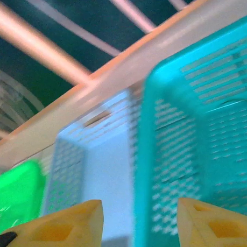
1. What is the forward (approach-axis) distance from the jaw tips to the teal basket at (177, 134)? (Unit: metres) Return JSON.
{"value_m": 0.187}
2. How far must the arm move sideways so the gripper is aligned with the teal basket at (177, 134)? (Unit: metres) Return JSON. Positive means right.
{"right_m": 0.056}
